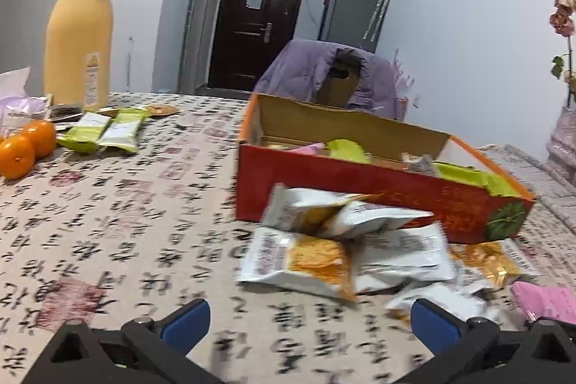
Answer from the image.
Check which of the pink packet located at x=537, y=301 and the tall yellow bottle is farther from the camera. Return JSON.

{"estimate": "tall yellow bottle"}

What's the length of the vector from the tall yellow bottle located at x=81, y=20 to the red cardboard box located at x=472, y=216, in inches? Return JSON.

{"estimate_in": 25.5}

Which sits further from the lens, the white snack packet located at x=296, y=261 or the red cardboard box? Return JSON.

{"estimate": "red cardboard box"}

